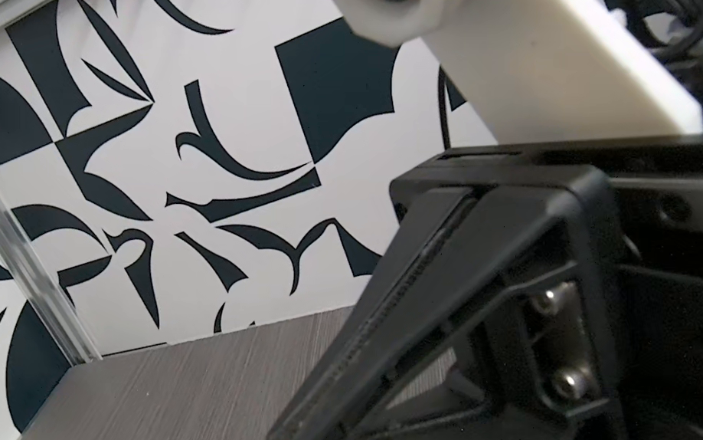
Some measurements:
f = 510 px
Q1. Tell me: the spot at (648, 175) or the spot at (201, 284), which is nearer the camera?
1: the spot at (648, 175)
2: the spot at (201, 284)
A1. 1: the spot at (648, 175)

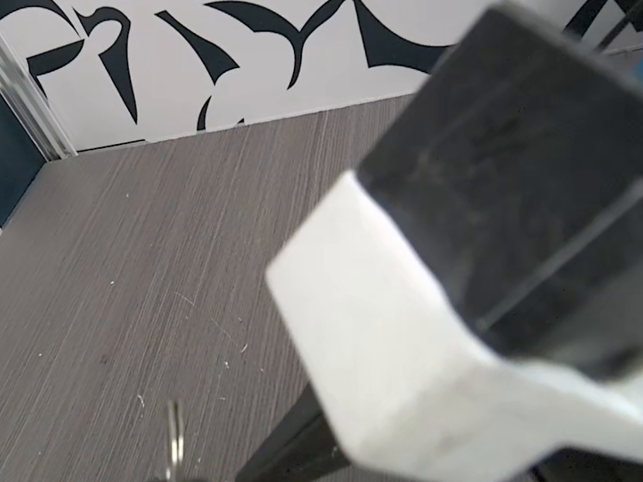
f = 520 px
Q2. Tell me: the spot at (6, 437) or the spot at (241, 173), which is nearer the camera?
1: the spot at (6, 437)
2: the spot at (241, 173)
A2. 1: the spot at (6, 437)

